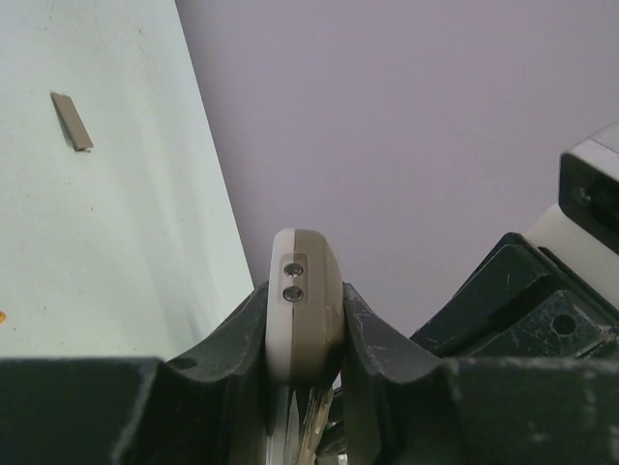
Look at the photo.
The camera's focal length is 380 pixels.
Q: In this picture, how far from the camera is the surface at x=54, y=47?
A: Approximately 379 millimetres.
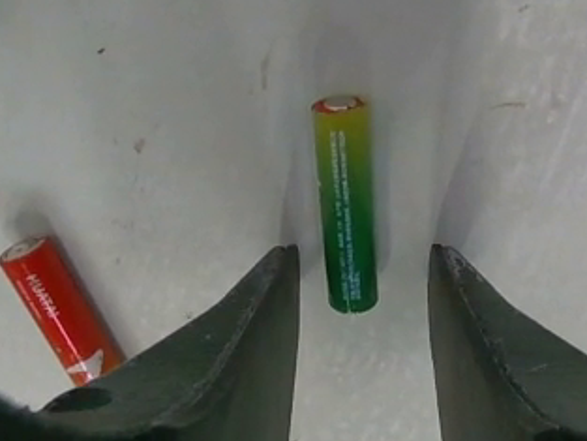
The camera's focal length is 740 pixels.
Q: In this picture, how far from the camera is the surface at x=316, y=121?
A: Approximately 135 millimetres.
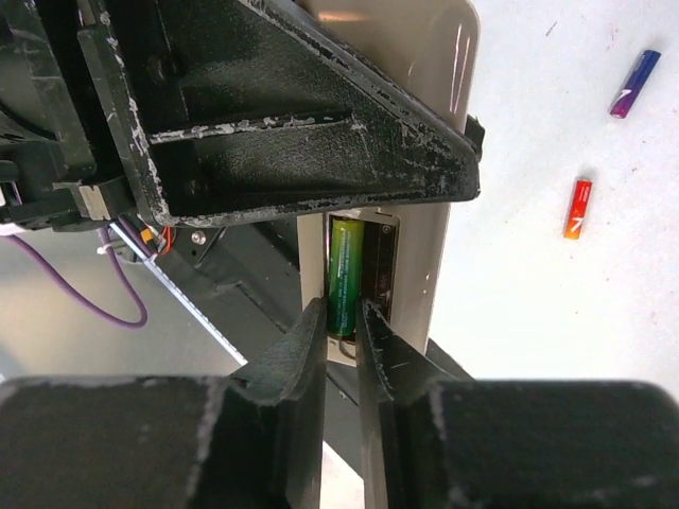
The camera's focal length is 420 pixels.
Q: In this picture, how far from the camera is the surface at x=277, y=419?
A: Approximately 47 millimetres.
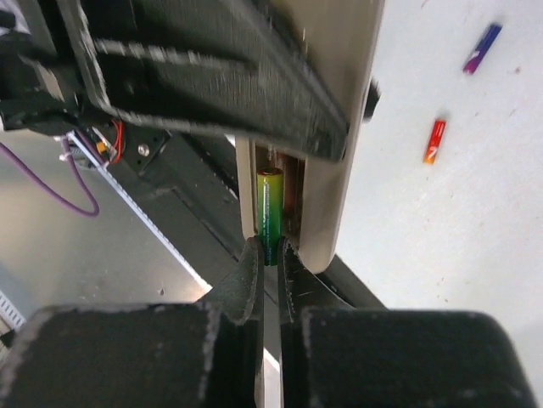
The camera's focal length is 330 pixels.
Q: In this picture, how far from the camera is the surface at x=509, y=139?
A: Approximately 312 millimetres.
